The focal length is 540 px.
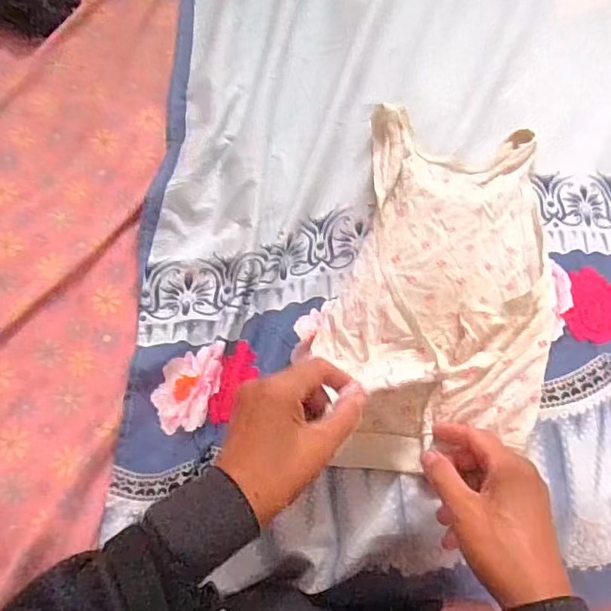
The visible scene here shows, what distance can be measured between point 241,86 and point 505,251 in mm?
341

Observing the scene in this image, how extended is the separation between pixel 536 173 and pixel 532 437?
0.889ft

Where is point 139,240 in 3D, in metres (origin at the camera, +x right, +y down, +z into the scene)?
(-0.166, -0.065, 0.541)

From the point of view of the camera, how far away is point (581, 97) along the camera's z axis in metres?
0.614

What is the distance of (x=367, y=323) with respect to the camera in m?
0.496

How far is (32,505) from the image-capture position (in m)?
0.451

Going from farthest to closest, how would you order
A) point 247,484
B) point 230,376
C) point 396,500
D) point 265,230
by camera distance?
point 265,230 > point 230,376 > point 396,500 > point 247,484

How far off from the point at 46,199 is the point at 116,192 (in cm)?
6.9

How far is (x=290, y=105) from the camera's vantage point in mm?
616

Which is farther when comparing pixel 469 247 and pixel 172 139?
pixel 172 139

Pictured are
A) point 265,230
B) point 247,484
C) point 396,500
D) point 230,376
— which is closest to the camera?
point 247,484

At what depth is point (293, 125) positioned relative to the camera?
608 mm

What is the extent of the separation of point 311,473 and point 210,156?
35.8 centimetres

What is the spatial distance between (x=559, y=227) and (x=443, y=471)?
0.277 m

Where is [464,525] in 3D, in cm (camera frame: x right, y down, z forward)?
(10.7, 14.8, 36.7)

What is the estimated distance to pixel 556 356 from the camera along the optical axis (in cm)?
49.0

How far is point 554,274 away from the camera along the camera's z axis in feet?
1.661

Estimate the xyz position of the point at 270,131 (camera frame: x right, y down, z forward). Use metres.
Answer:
(-0.039, -0.192, 0.600)

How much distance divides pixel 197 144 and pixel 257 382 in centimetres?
31.4

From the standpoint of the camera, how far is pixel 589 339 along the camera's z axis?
501 mm

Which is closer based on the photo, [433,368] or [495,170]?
[433,368]

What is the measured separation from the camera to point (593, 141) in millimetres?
589
